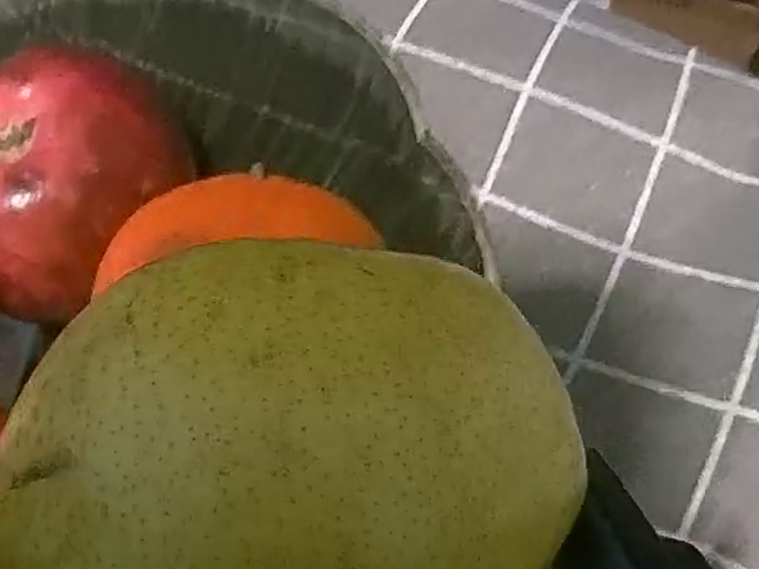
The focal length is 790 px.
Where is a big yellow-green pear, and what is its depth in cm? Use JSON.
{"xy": [283, 496], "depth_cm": 7.6}
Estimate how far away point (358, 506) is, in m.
0.08
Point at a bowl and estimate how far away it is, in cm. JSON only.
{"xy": [267, 78], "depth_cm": 22.3}
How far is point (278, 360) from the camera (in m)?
0.08
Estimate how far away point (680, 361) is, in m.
0.17
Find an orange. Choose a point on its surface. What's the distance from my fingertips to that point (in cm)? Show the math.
Where the fingertips would meet: pixel (288, 471), depth ≈ 12.9 cm
Orange: pixel (225, 206), depth ≈ 15.2 cm
Forward = object depth − fingertip depth = 15.2 − 12.9 = 2.3 cm
Right of the fingertips ≈ -1.2 cm
Down from the fingertips ≈ -4.5 cm
Distance = √(forward² + right² + down²) = √(2.3² + (-1.2)² + (-4.5)²) = 5.2 cm
